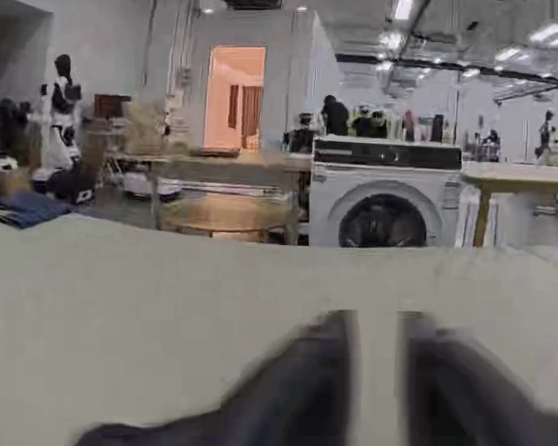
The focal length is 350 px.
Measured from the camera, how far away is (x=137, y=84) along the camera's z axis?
5.778 meters

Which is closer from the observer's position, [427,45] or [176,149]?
[176,149]

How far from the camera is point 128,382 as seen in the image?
0.393 meters

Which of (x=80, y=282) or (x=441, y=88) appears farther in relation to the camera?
(x=441, y=88)

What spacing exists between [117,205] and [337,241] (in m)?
3.071

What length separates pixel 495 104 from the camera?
259.97 inches

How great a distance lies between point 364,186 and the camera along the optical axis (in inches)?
49.92

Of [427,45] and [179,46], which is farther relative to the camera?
[427,45]

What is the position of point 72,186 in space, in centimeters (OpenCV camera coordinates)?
(-218.7, -28.0, 332.3)

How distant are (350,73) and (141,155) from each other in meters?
7.090

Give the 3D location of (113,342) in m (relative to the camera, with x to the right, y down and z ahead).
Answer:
(-0.246, 0.177, 0.469)

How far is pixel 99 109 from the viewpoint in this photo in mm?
4784

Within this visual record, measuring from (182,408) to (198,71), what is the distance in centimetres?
676.5

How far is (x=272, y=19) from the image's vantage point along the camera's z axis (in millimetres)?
5740

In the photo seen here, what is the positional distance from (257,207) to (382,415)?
1.687 metres

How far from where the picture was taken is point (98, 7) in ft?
14.919

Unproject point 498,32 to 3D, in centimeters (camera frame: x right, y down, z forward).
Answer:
(532.3, -472.9, 650.9)

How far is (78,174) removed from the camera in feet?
11.185

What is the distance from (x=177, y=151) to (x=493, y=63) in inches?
321.41

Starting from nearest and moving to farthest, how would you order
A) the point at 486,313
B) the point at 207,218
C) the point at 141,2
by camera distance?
the point at 486,313
the point at 207,218
the point at 141,2

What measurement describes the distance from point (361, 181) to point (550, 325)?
2.965ft

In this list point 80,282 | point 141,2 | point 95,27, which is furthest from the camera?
point 141,2

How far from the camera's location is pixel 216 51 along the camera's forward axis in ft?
20.079
